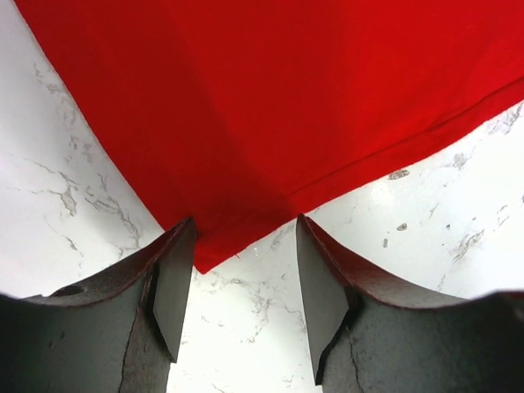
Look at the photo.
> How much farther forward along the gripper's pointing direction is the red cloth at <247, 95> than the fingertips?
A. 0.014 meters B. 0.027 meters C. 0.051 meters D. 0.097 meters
B
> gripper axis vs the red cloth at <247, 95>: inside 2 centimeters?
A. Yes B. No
B
